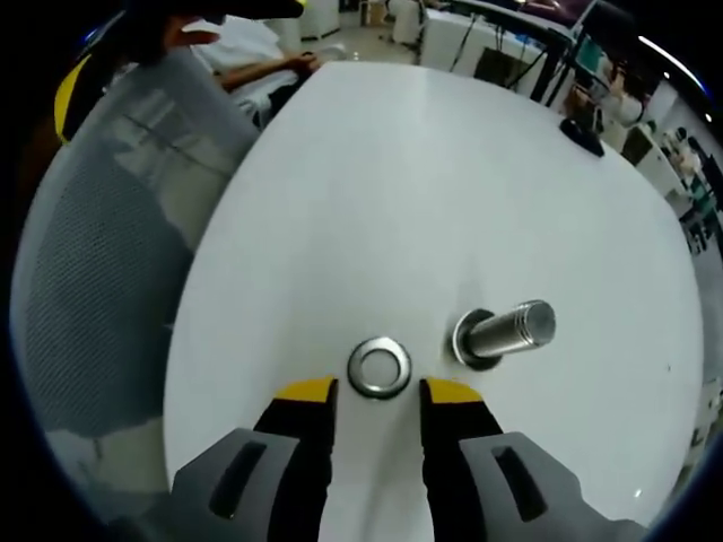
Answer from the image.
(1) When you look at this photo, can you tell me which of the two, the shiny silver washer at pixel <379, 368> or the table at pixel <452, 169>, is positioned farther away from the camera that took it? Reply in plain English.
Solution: It's the table.
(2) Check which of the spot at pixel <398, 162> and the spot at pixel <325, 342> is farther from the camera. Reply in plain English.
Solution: the spot at pixel <398, 162>
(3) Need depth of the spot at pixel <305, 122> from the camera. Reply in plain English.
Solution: I'd estimate 21.4 cm.
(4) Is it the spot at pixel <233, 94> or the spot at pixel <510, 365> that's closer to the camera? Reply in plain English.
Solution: It looks like the spot at pixel <510, 365> is nearer.
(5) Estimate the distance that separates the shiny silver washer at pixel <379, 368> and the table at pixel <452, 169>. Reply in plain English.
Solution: It's about 16.9 cm.
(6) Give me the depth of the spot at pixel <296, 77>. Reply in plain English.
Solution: The depth is 56.7 cm.
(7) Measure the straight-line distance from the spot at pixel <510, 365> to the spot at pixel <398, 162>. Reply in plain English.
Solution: Approximately 17.8 cm.
